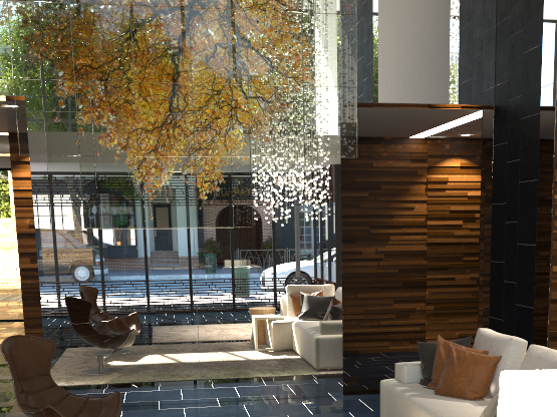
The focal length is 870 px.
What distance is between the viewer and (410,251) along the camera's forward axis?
11565 mm

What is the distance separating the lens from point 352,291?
37.6 feet

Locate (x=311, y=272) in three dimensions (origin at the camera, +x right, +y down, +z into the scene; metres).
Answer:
(0.32, 0.61, 8.42)

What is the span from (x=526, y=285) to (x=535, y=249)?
368mm

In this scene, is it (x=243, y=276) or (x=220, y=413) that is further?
(x=243, y=276)

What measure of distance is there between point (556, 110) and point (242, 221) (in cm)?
275

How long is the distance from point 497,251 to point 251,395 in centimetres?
280

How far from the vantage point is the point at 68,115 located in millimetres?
7256

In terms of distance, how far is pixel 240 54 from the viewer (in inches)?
293

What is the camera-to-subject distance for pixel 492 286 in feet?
28.2

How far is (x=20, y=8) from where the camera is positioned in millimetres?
7236

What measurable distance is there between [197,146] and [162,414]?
2.38 metres

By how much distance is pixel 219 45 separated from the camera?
744 centimetres

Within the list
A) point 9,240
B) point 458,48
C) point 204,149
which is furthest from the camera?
point 9,240

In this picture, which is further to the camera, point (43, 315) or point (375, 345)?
point (375, 345)

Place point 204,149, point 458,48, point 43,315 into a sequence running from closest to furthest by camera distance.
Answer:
point 204,149
point 43,315
point 458,48

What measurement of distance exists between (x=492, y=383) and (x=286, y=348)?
278cm

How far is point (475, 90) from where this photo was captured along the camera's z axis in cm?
869

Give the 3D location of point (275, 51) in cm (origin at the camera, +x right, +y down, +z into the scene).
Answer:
(-1, -123, 749)

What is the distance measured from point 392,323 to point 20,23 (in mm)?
6198

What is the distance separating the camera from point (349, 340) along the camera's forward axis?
11.4 meters

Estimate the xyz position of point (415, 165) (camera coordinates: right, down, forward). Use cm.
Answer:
(180, -54, 1159)

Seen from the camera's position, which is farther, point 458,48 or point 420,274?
point 420,274
